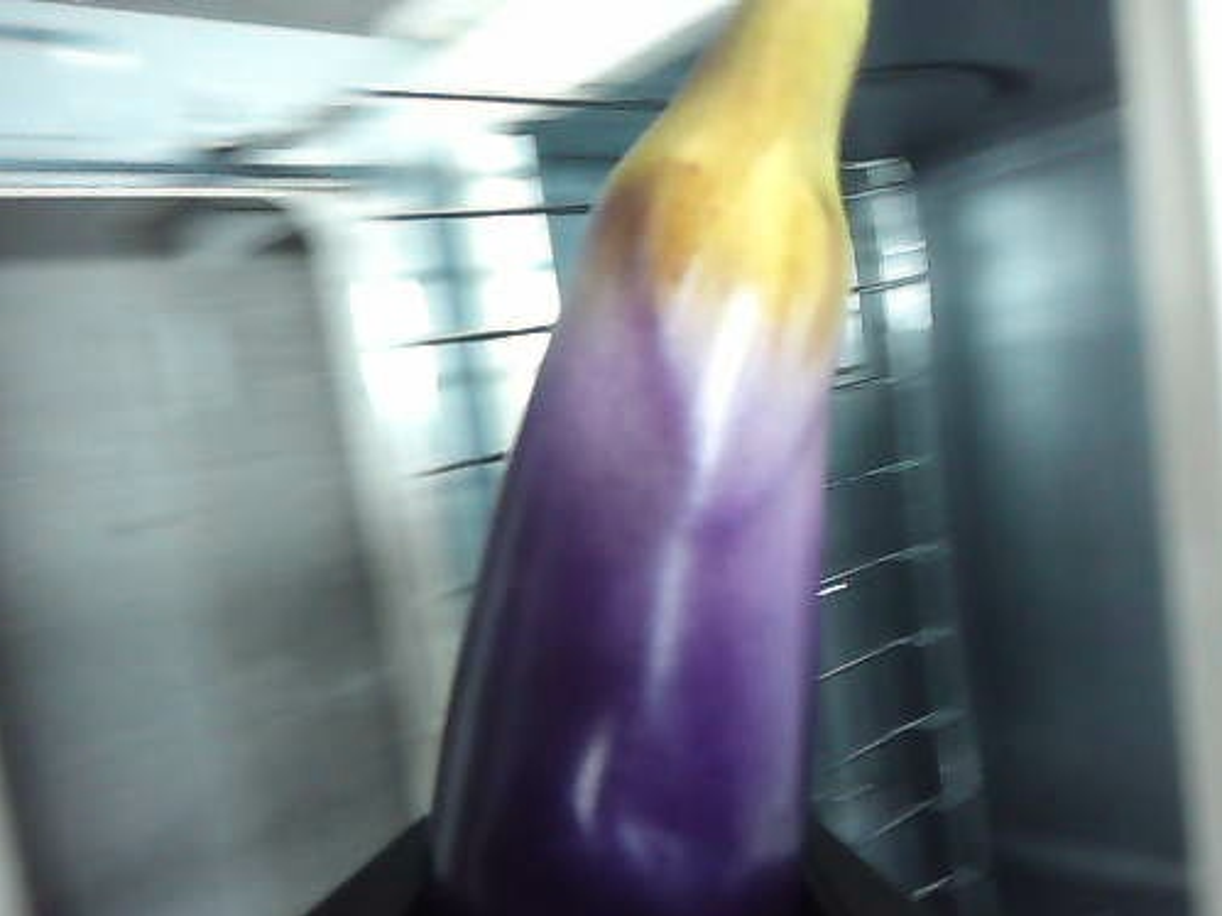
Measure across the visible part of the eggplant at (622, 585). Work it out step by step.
Physical span ≈ 2.8 cm
Edge pixels: (482, 576), (816, 598)
Apparent span = √((816 - 482)² + (598 - 576)²) = 335 px
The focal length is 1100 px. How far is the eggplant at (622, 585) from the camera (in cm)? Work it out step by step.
Distance from the camera = focal length · physical span / apparent span = 1100 · 2.8 / 335 = 9.2 cm
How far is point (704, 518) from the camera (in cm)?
8.6
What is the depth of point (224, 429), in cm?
25.1
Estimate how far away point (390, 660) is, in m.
0.279
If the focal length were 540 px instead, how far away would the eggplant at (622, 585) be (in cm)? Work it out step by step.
Distance from the camera = focal length · physical span / apparent span = 540 · 2.8 / 335 = 4.5 cm
